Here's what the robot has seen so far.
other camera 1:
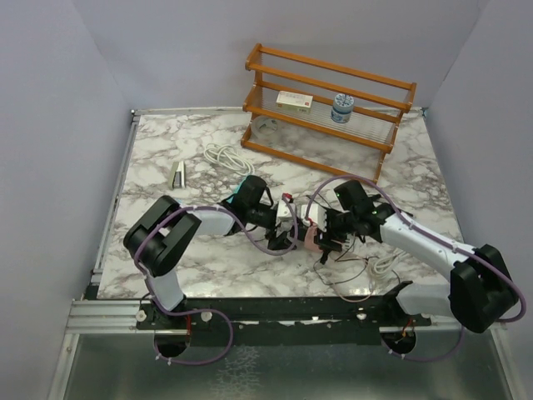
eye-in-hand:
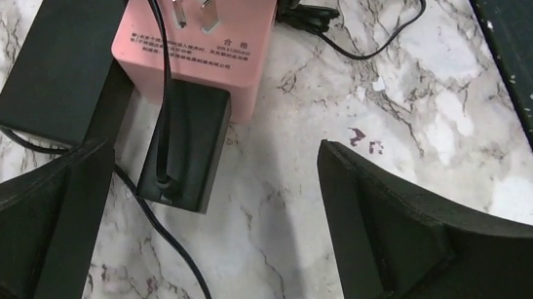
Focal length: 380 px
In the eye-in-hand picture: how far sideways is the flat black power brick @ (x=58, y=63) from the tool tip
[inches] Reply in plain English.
2.6 in to the left.

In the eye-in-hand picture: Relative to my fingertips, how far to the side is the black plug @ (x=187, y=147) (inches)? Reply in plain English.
I'd say 0.4 in to the left.

